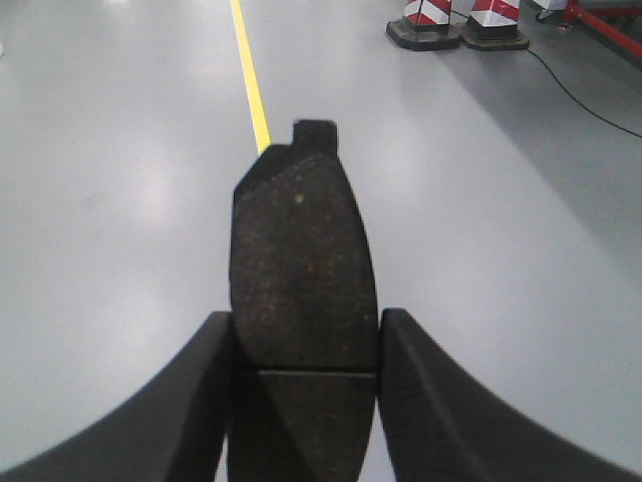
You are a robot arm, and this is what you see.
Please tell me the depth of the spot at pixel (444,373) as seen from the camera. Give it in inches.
The spot at pixel (444,373) is at a depth of 3.8 inches.

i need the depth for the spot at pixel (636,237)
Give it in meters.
The estimated depth of the spot at pixel (636,237) from the camera is 1.630 meters.

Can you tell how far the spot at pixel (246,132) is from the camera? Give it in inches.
The distance from the camera to the spot at pixel (246,132) is 79.3 inches.

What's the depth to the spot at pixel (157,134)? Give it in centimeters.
Along the camera's viewing axis, the spot at pixel (157,134) is 198.4 centimeters out.

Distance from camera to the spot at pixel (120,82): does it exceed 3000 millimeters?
no

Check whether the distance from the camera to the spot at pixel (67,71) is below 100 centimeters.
no

